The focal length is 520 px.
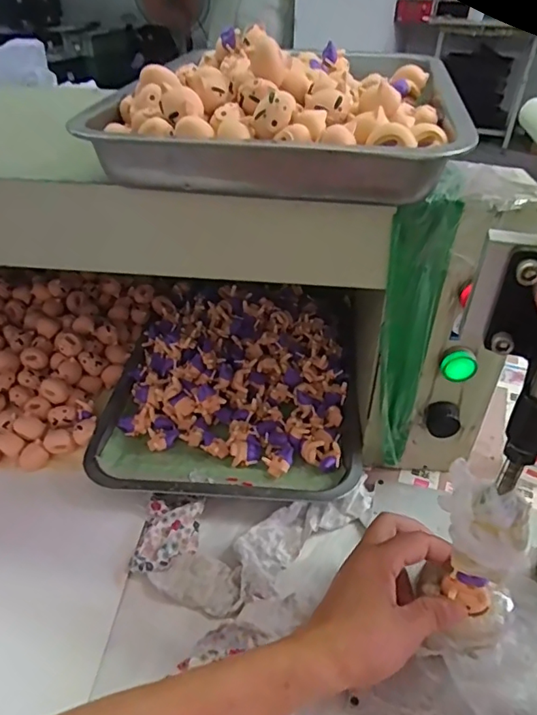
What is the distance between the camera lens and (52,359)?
0.584 meters

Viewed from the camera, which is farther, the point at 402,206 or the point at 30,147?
the point at 30,147

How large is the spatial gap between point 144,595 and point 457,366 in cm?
31.7

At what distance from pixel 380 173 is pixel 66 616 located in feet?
1.413

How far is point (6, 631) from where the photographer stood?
0.429 metres

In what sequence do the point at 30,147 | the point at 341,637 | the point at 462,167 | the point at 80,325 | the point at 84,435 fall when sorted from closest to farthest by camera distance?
1. the point at 341,637
2. the point at 462,167
3. the point at 84,435
4. the point at 80,325
5. the point at 30,147

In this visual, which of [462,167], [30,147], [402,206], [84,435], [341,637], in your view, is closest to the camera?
[341,637]

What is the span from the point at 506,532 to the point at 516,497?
21 millimetres

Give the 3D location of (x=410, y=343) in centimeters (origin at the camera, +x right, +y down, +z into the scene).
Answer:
(11.6, -1.1, 42.3)

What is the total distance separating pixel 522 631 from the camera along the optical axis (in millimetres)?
389

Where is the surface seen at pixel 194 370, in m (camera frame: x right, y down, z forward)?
(-0.080, 0.014, 0.558)

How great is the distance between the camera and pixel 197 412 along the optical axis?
21.09 inches

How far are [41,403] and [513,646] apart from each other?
1.569ft

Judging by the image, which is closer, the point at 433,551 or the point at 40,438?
the point at 433,551

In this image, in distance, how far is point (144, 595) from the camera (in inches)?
16.69

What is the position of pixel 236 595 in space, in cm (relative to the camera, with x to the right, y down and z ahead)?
(-2.6, 18.9, 41.1)

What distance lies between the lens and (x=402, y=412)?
1.560 feet

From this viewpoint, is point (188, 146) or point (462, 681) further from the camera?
point (462, 681)

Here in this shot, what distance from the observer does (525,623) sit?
1.292 feet

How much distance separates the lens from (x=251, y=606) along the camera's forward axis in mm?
400

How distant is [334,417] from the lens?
0.538 meters

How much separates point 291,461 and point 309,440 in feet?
0.088

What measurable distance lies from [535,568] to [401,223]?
0.308m
